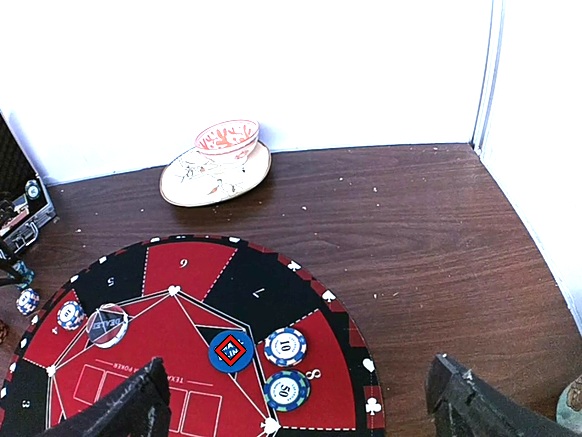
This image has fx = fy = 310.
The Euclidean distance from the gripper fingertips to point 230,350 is 22.6cm.
